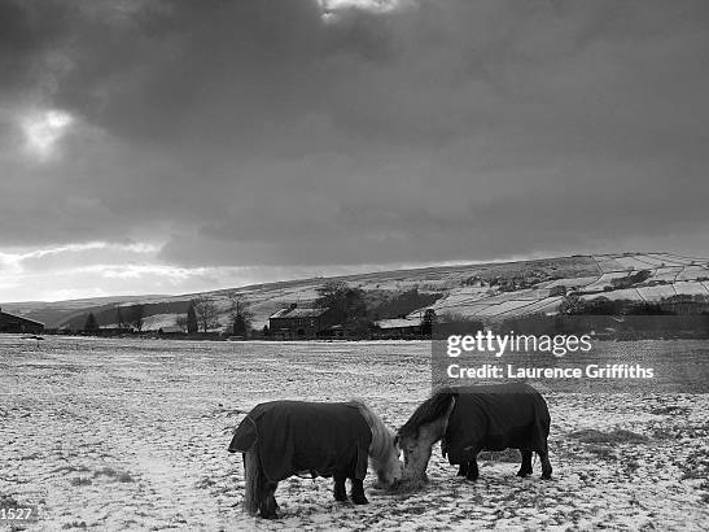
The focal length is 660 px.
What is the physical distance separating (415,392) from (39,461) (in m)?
16.9

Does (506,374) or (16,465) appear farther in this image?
(506,374)

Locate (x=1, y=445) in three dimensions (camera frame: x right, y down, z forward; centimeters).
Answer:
(-831, 424, 1572)

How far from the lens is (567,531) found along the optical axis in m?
9.27

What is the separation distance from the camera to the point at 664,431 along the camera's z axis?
701 inches

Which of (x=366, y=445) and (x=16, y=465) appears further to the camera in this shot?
(x=16, y=465)

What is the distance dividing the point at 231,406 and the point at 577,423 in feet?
38.9

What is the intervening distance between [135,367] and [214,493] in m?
33.4

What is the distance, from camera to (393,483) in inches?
449

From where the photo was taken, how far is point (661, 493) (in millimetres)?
11406

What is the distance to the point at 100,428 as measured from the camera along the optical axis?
18.7 metres

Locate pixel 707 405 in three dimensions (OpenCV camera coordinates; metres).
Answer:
(12.04, 4.76, 22.57)

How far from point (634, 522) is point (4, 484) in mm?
10737

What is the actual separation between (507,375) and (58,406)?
68.8 ft

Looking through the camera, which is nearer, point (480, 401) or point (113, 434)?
point (480, 401)

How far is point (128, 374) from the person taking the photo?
37519 millimetres

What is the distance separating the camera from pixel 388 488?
11.4 meters

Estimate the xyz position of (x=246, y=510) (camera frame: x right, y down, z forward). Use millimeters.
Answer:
(-1639, 3726, 10131)

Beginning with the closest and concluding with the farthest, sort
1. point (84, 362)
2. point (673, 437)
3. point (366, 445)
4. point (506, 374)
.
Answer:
point (366, 445) → point (673, 437) → point (506, 374) → point (84, 362)

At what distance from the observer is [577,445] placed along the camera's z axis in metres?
15.8

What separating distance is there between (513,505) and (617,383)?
22.8 meters

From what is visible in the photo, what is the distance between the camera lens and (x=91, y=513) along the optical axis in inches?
407

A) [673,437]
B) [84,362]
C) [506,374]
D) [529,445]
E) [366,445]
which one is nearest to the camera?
[366,445]
